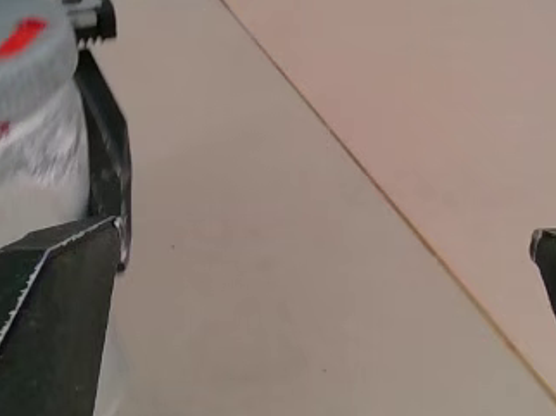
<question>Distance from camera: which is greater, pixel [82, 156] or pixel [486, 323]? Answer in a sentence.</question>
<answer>It's pixel [486, 323].</answer>
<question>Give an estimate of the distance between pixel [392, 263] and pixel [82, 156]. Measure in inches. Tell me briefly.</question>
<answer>Looks like 10.3 inches.</answer>
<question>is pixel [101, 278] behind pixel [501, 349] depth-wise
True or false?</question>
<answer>false</answer>
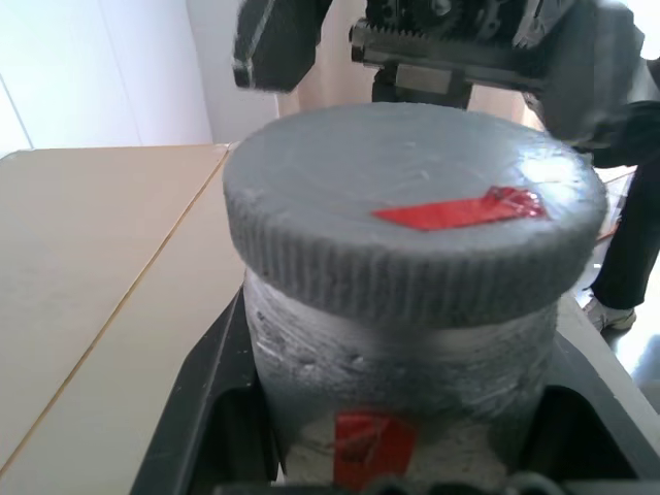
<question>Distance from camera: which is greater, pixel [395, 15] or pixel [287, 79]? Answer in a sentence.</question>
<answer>It's pixel [395, 15].</answer>
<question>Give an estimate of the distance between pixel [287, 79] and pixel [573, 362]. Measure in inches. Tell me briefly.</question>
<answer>Looks like 3.4 inches.</answer>
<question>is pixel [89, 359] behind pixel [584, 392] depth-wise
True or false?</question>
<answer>true</answer>
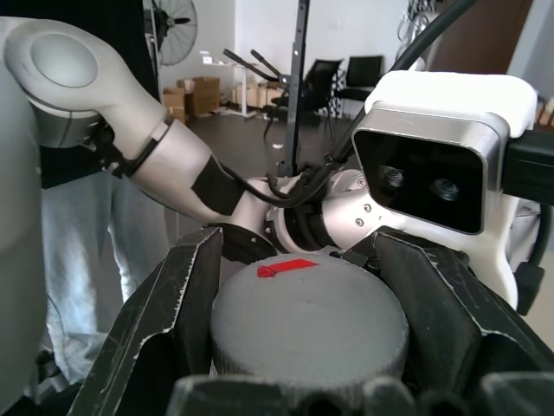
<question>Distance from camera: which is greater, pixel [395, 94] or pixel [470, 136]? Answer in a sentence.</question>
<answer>It's pixel [395, 94].</answer>
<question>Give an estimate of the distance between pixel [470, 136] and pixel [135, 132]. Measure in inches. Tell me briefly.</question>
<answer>Looks like 8.8 inches.</answer>
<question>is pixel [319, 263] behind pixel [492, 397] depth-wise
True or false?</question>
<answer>true</answer>
